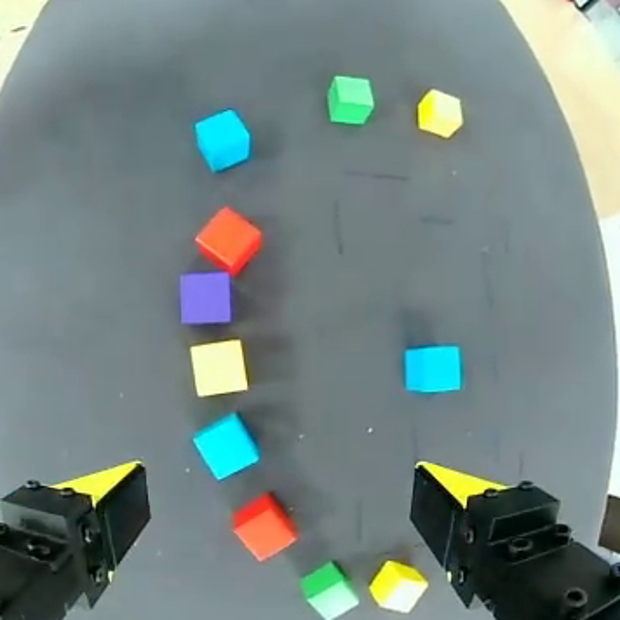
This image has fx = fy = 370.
Query: If the image is cropped to the columns between its right edge and the yellow cube @ <218, 361>'s center, is the green cube @ <326, 587>'s center inside the crop?
A: yes
B: no
Result: A
Query: Which way, left or right in the camera's view, would the yellow cube @ <218, 361> move if kicked on the side turned away from the green cube @ <326, 587>?
A: right
B: left
Result: A
